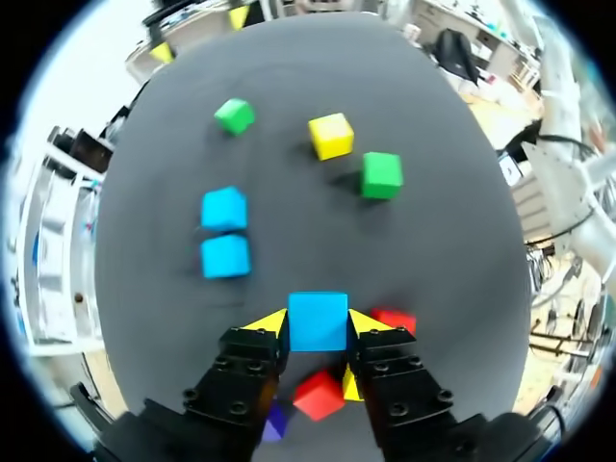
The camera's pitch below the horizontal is 76°.
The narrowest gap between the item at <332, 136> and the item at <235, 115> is 8.3 cm.
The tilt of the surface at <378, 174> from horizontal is 0°.
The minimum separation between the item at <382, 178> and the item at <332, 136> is 2.0 cm.
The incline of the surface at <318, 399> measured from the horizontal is 1°.
